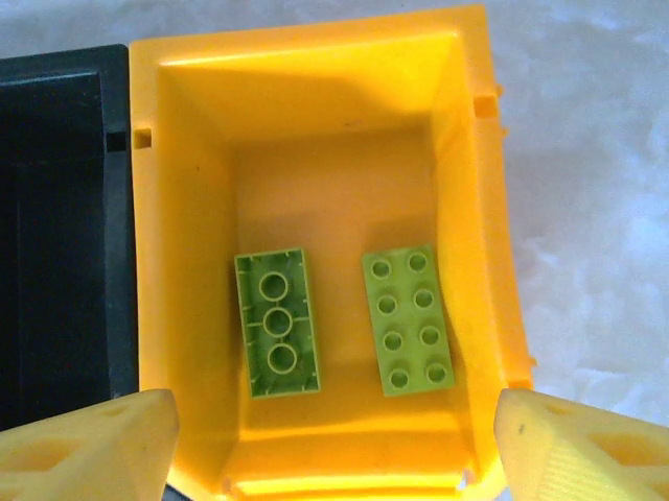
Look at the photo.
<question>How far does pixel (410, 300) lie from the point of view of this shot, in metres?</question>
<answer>The depth is 0.181 metres.</answer>
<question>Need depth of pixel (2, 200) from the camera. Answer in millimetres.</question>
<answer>It's about 211 millimetres away.</answer>
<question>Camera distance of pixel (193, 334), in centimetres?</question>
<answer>Roughly 14.8 centimetres.</answer>
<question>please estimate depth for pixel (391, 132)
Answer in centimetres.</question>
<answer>Roughly 20.6 centimetres.</answer>
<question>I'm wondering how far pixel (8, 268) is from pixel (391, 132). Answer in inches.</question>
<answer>It comes to 8.2 inches.</answer>
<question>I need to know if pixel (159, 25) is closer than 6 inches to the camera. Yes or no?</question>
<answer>no</answer>
